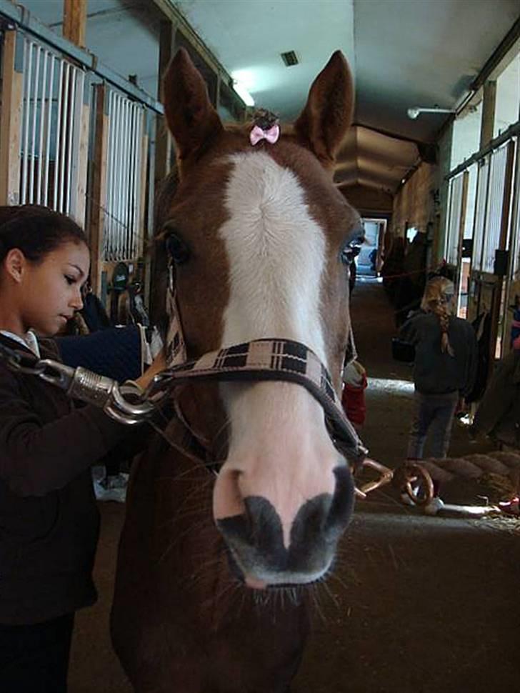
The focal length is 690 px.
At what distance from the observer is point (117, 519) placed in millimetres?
3279

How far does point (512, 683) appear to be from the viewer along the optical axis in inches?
86.4

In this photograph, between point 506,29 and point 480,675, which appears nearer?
point 480,675

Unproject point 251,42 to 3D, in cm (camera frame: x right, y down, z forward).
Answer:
(-7, -272, 613)

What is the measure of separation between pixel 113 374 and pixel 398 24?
534cm

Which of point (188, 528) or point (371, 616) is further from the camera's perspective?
point (371, 616)

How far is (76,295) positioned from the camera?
137 cm

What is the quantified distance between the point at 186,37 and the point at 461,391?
134 inches

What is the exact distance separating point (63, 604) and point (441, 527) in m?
2.43

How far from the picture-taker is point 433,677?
2.20 metres

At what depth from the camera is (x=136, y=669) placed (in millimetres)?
1400

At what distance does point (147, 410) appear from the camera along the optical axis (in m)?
1.12

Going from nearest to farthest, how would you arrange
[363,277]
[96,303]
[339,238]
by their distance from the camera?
[339,238], [96,303], [363,277]

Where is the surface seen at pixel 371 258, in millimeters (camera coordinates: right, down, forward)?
(3941, -3085, 24188)

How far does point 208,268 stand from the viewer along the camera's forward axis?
1.06 m

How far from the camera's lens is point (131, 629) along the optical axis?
142cm

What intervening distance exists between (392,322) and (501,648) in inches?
388

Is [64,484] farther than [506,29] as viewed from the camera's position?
No

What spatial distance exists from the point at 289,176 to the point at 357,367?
3.69ft

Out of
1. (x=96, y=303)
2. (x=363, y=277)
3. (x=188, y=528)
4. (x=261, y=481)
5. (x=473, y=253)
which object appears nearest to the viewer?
(x=261, y=481)

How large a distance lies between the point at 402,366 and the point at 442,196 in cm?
251

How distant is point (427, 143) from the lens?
34.4 ft

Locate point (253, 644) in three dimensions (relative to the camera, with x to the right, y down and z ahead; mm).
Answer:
(-13, 576, 1324)
